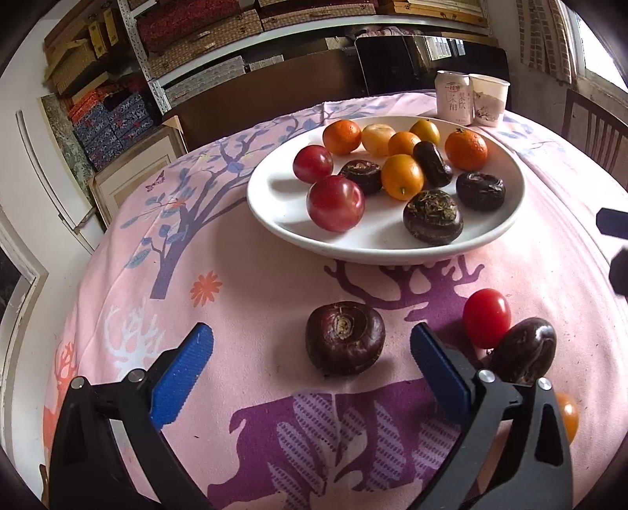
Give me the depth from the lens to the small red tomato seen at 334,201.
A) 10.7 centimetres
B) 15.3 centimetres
B
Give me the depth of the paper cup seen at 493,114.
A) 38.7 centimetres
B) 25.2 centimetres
B
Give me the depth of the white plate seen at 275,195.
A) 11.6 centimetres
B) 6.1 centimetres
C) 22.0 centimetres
C
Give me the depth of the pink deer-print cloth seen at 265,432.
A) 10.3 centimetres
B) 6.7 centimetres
A
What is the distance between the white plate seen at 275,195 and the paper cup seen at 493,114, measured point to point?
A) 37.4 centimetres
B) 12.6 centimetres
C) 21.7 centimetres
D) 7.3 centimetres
A
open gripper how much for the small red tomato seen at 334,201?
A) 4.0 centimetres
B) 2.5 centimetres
A
